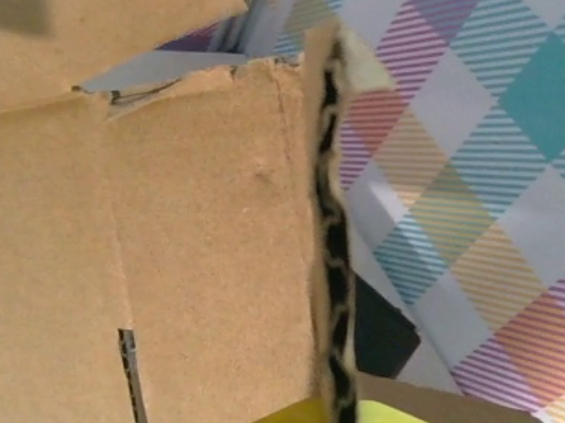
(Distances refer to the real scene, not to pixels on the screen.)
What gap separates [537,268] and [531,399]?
0.139 meters

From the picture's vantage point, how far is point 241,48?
3.119 feet

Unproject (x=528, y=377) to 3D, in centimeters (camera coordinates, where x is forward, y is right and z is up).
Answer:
(58.8, 25.3, -17.1)

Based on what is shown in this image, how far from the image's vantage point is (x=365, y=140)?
2.455ft

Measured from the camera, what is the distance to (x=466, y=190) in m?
0.628

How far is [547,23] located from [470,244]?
23.8 cm

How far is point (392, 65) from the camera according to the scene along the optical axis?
2.289 feet

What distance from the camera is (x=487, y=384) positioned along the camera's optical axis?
63.1 centimetres

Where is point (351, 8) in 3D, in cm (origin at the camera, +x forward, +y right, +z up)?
(74.3, 8.8, 25.8)

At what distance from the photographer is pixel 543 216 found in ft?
1.820

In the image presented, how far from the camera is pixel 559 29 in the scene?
20.46 inches

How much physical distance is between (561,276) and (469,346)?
0.479 feet

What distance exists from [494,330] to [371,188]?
0.770ft

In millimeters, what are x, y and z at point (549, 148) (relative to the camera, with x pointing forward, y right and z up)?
(543, 254, 60)

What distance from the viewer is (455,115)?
629 millimetres

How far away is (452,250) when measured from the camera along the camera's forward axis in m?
0.652
